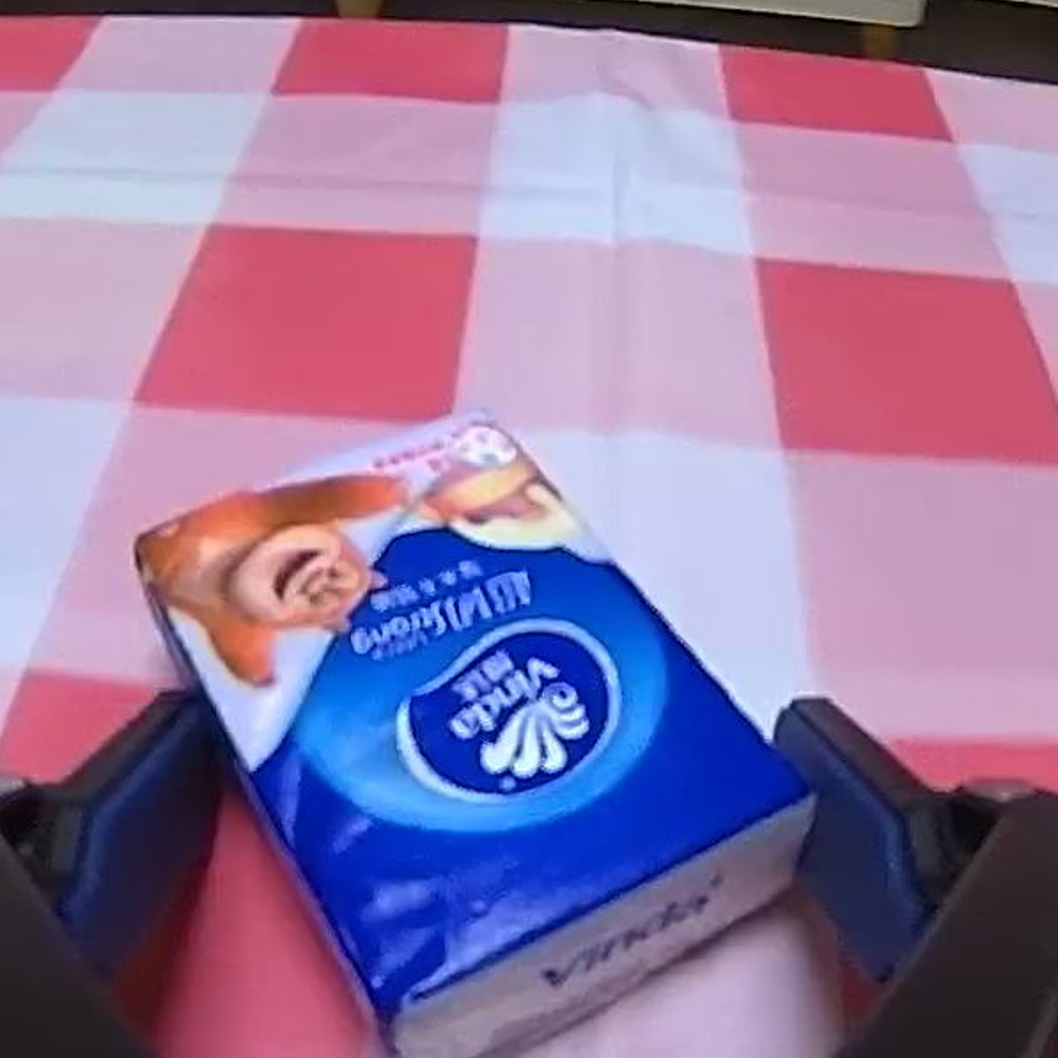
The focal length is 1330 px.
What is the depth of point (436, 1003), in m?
0.103
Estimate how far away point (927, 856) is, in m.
0.105
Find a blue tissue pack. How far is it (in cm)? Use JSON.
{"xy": [513, 800], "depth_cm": 11.4}
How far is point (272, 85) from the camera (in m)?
0.280
